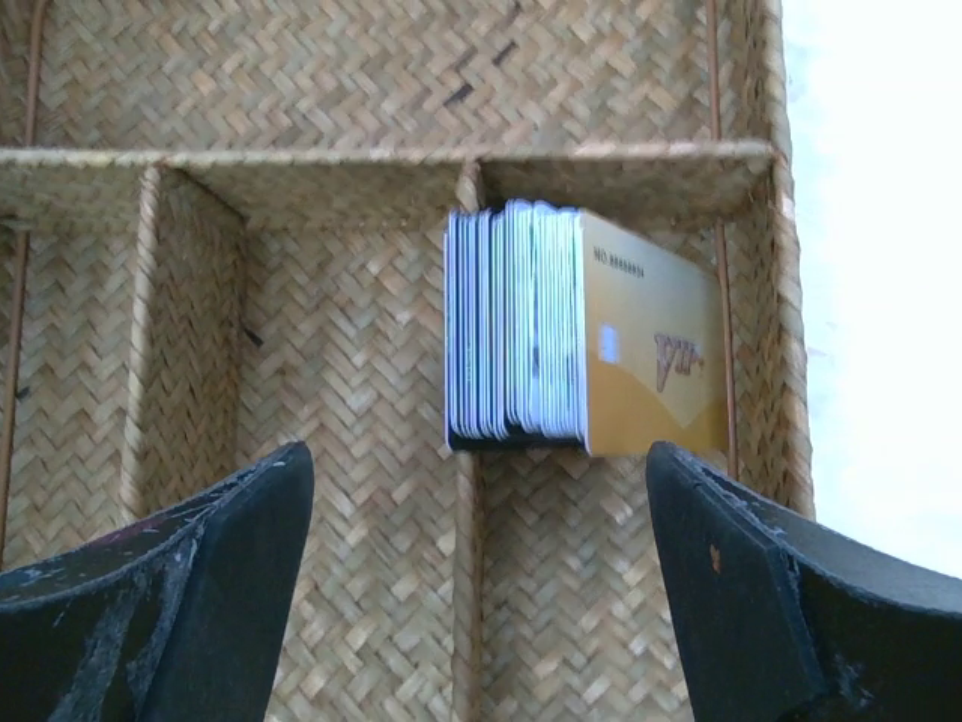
**What's the distance from my viewpoint to the wicker basket at (232, 316)?**
217 mm

**The wicker basket at (232, 316), left or right of the fingertips, and how much?**
left 84 mm

